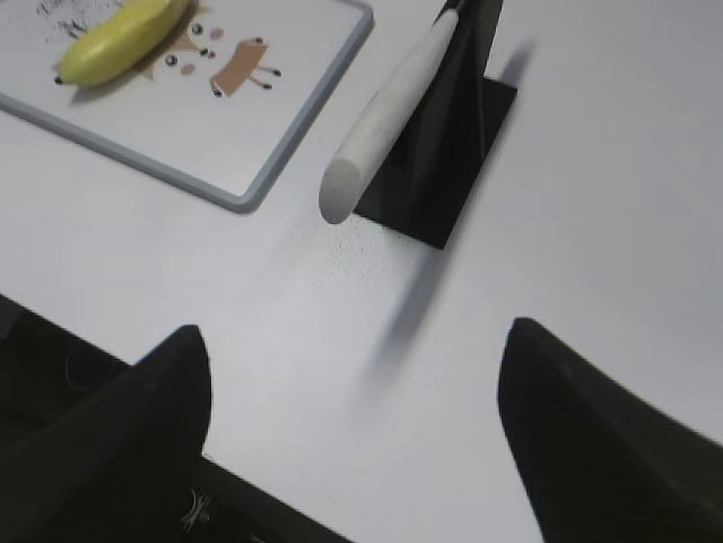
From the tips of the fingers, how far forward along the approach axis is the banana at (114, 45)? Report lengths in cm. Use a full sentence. Measured along the approach axis, the fingertips are short of the banana at (114, 45) by 35.9 centimetres.
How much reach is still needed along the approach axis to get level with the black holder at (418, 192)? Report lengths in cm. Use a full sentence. The forward distance from the fingertips along the gripper's axis to the black holder at (418, 192) is 25.6 centimetres.
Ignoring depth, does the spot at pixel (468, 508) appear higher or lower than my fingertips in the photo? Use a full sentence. In the photo, the spot at pixel (468, 508) appears lower than the fingertips.
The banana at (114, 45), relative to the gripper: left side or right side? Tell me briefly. The banana at (114, 45) lies to the gripper's left.
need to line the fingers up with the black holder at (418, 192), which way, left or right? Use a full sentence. The lateral correction needed for the black holder at (418, 192) is to the right.
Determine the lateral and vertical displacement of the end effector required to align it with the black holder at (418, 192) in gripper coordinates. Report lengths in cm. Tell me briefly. Move 4.5 centimetres right and 4.6 centimetres down.
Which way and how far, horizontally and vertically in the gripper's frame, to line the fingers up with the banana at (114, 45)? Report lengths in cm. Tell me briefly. Move the gripper 17.9 centimetres left and 3.9 centimetres up.
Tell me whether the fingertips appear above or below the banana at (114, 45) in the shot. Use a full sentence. In the shot, the fingertips are below the banana at (114, 45).
